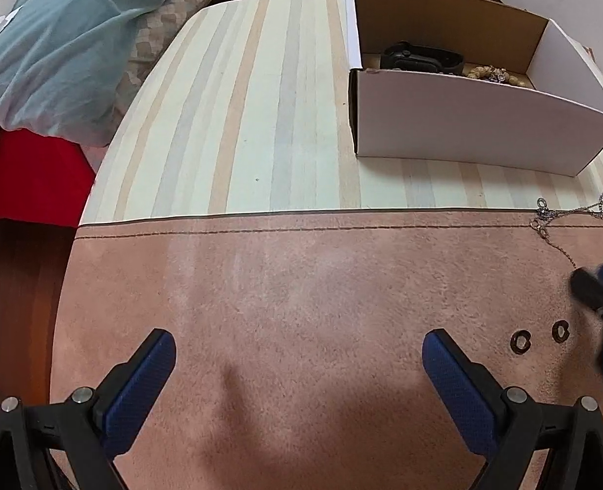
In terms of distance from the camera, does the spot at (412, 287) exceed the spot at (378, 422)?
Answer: Yes.
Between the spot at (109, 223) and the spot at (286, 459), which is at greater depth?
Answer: The spot at (109, 223).
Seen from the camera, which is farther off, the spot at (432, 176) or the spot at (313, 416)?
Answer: The spot at (432, 176).
